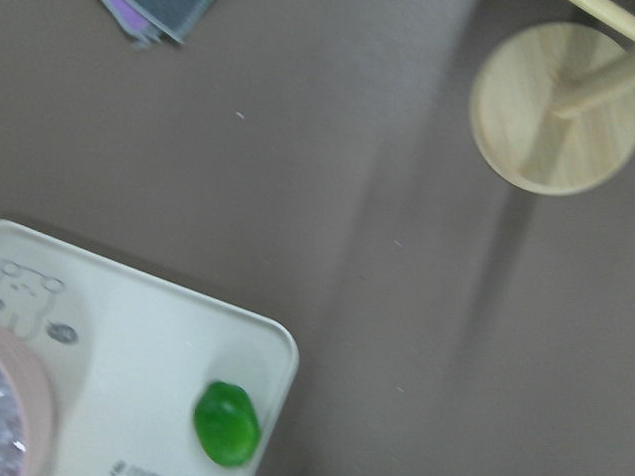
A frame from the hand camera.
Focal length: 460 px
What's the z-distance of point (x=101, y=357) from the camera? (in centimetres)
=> Approx. 41.2 centimetres
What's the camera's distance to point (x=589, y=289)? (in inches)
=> Approx. 16.1 inches
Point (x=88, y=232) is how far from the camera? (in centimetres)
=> Approx. 41.3 centimetres
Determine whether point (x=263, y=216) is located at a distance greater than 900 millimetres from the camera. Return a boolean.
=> False
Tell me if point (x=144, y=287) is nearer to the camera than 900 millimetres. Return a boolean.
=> True
